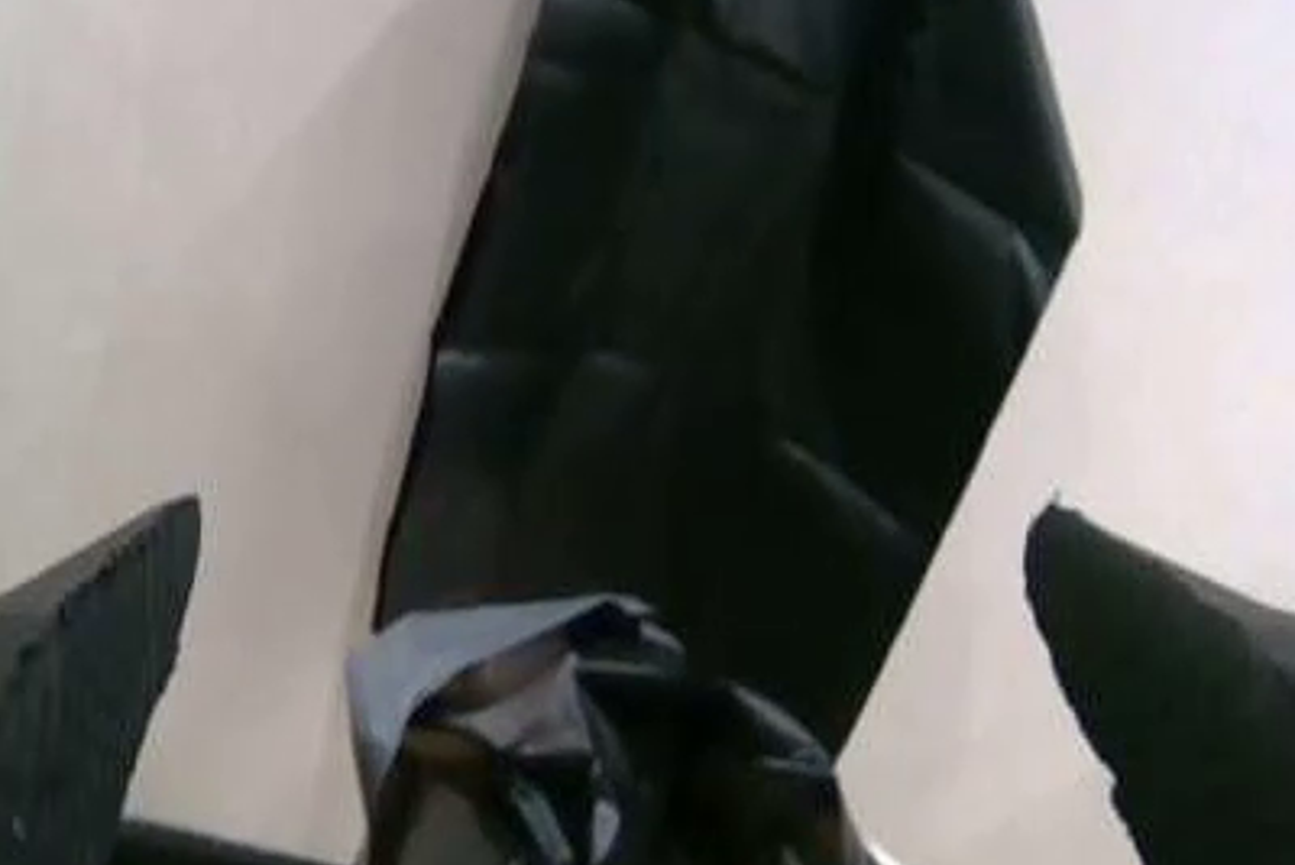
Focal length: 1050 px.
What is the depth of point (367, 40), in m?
0.464
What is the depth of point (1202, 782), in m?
0.095
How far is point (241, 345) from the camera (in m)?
0.502
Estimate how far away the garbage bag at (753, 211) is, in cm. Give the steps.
Real size ~ 25.9 cm
Edges: (498, 142), (1048, 292)
Apparent size = sqrt((1048 - 498)**2 + (292 - 142)**2) = 570 px
Distance = focal length * real size / apparent size = 1050 * 25.9 / 570 = 47.7 cm
